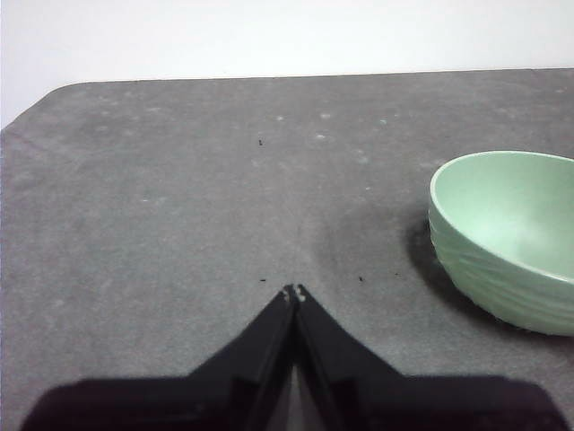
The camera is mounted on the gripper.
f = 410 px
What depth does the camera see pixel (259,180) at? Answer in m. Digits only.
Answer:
0.433
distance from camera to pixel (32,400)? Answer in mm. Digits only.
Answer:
229
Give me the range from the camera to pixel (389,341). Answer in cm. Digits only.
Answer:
26.3
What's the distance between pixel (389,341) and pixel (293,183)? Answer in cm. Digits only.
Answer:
21.2
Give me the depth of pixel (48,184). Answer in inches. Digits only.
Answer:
16.9
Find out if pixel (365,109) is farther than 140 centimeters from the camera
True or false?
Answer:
False
